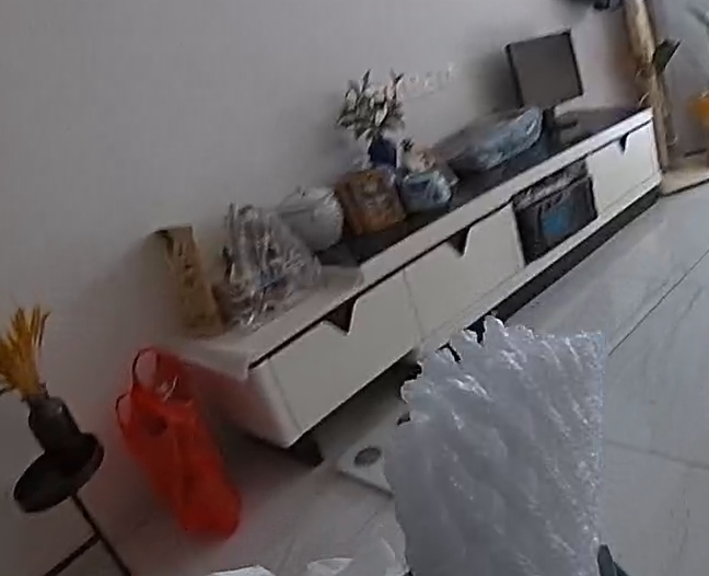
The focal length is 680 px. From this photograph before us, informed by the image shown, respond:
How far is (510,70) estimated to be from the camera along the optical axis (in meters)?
2.53

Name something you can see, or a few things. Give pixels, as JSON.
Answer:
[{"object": "white foam net sleeve", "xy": [507, 526]}]

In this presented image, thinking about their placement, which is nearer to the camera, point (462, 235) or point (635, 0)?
point (462, 235)

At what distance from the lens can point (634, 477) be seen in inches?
50.37

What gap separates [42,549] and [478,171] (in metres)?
1.75

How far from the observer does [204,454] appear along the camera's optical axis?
1.53 m

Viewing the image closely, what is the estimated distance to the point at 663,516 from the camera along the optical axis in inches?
45.27

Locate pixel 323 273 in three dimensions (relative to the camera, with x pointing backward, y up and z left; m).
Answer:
(-1.765, 0.039, 0.082)

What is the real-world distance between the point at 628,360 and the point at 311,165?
1083 mm

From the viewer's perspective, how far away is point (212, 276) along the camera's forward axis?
5.790 feet

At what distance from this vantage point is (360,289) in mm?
1711

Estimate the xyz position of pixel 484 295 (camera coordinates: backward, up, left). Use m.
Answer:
(-2.024, -0.020, -0.393)

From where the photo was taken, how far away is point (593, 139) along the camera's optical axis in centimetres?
236.7

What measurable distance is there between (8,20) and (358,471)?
1447 mm

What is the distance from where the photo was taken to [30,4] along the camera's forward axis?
4.749 feet

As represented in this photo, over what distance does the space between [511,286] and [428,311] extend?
0.37 metres

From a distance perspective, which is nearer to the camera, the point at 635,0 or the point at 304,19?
the point at 304,19

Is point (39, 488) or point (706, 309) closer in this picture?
point (39, 488)
